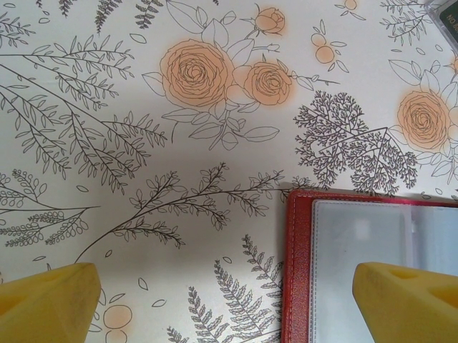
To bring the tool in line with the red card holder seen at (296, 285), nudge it right.
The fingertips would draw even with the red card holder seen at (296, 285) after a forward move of 35 mm.
